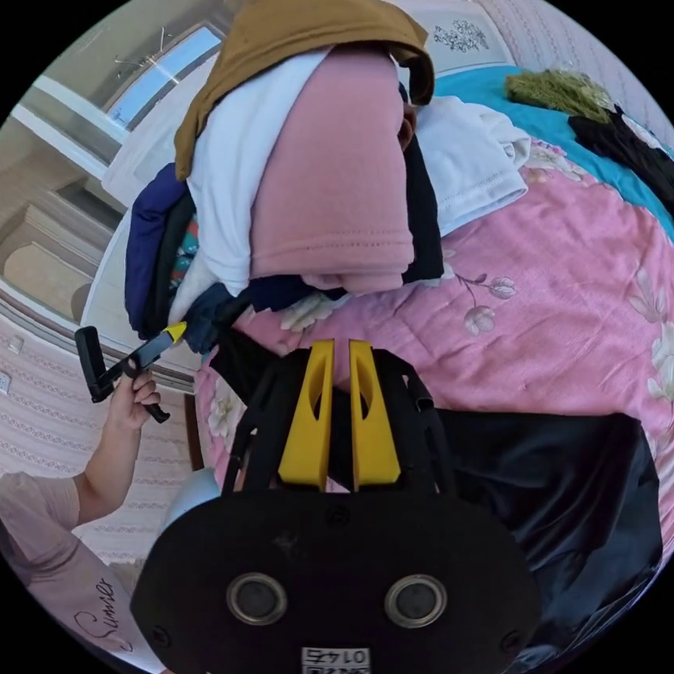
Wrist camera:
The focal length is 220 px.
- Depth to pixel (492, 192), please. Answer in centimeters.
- Maybe 21.4 centimeters.
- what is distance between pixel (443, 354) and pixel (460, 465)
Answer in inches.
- About 5.6 inches apart.
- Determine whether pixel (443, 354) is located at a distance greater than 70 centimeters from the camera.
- no
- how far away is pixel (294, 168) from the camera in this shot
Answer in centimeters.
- Roughly 16.2 centimeters.
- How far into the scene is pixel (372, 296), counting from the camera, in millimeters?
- About 378 millimeters from the camera.
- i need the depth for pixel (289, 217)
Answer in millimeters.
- The depth is 181 millimeters.
